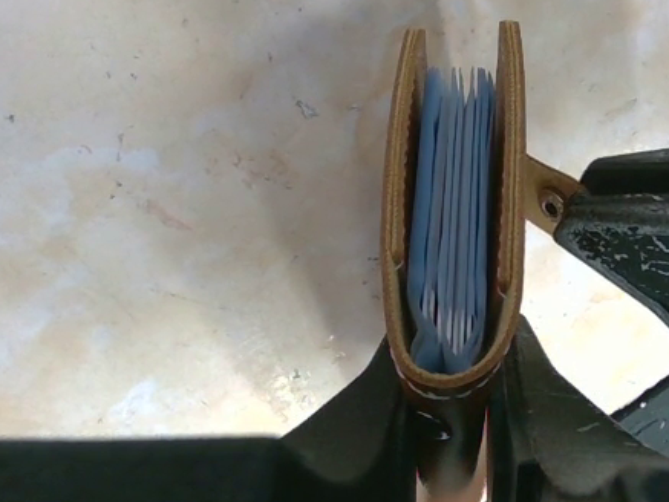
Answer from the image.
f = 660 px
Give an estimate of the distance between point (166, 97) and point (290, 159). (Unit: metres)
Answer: 0.030 m
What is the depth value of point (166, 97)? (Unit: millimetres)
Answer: 143 mm
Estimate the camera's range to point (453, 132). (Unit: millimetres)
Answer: 110 mm
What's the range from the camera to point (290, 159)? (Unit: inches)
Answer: 6.3 in
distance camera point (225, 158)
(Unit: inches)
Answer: 6.1 in
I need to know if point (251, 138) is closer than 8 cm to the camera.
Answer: no
